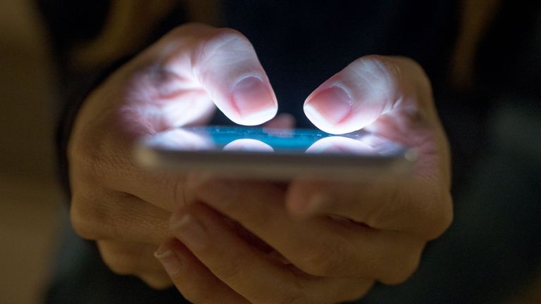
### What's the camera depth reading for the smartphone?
19.2 centimetres

